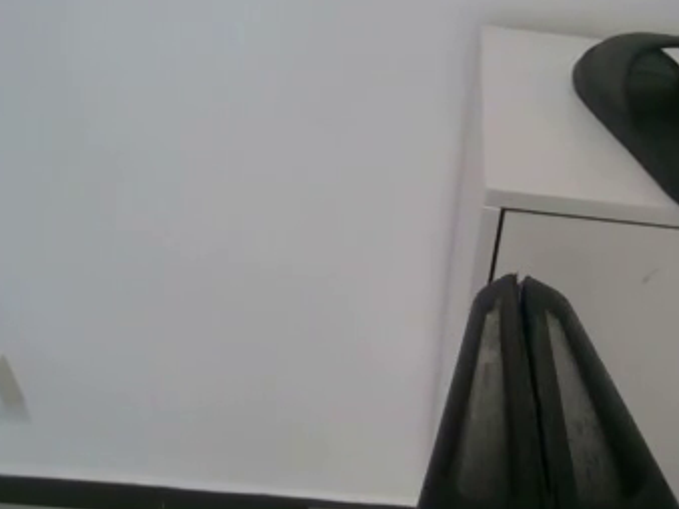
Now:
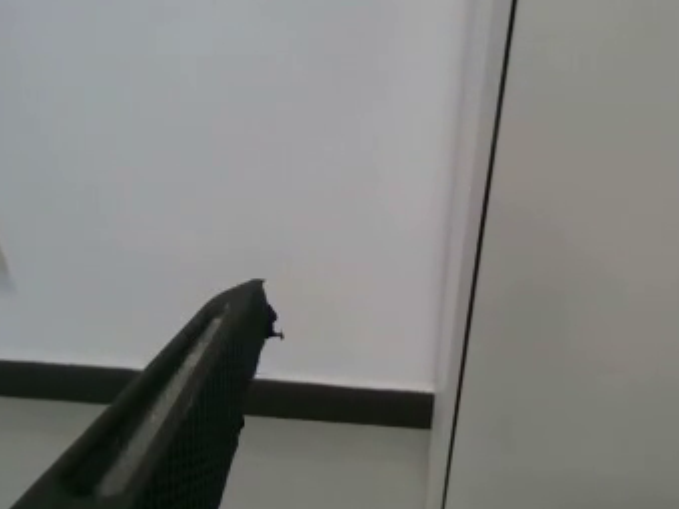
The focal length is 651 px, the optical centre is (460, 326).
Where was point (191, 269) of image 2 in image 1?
[195, 406]
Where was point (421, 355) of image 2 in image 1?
[413, 472]
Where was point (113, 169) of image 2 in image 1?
[124, 329]
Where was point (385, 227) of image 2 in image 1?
[376, 377]
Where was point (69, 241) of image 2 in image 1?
[82, 384]
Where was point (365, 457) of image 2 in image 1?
out of view
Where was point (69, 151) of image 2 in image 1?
[83, 315]
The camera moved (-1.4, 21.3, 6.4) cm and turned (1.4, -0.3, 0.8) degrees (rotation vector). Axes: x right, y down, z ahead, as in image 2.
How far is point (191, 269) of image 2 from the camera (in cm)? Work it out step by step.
In image 1: (195, 406)
Lens distortion: small
With the camera's turn undone = (195, 406) rotated by (-1.4, 0.3, -0.8) degrees = (199, 426)
Disparity in y = 426 - 269 = 157 px
Pixels from centre = 426 - 326 = 100 px
Depth = (focal length · move down - pixels from centre · move ahead) / disparity = (651 · 21.3 - 100 · 6.4) / 157 = (13866.3 - 640) / 157 = 13226.3 / 157 = 84.2 cm
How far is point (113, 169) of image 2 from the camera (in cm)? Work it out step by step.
In image 1: (124, 329)
Lens distortion: small
With the camera's turn undone = (124, 329) rotated by (-1.4, 0.3, -0.8) degrees = (128, 350)
Disparity in y = 350 - 169 = 181 px
Pixels from centre = 350 - 326 = 24 px
Depth = (focal length · move down - pixels from centre · move ahead) / disparity = (651 · 21.3 - 24 · 6.4) / 181 = (13866.3 - 153.6) / 181 = 13712.7 / 181 = 75.8 cm
